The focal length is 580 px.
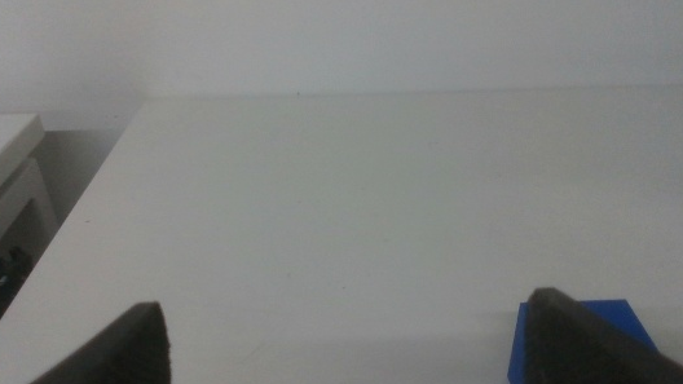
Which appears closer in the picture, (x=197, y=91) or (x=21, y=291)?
(x=21, y=291)

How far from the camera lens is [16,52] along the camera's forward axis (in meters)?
0.61

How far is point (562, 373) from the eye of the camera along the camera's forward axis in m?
0.10

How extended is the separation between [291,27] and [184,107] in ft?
0.47

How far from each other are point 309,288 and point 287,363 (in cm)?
6.3

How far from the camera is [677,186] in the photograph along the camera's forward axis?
46.9 cm

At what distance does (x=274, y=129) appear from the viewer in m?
0.57

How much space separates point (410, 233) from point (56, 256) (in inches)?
9.80

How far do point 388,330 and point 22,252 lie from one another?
29.3 cm

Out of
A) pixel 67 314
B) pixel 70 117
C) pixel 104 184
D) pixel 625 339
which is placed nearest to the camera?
pixel 625 339

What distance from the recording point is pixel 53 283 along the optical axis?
380mm

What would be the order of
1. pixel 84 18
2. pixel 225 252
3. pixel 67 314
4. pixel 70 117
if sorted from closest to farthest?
1. pixel 67 314
2. pixel 225 252
3. pixel 84 18
4. pixel 70 117

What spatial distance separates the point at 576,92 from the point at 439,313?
384 mm

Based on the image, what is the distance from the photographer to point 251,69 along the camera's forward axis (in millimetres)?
617

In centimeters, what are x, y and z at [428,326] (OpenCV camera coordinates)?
(5.1, 7.9, 34.4)

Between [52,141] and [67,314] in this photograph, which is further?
[52,141]

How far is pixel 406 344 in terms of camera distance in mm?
333

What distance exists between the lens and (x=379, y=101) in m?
0.62

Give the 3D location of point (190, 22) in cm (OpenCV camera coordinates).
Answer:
(-15.3, -17.2, 59.2)

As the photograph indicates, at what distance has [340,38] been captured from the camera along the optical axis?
0.60 m

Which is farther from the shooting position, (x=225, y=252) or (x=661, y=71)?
(x=661, y=71)

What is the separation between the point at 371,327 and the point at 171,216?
19.0 centimetres

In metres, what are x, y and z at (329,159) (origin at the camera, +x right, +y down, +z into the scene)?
(-0.011, -0.029, 0.517)
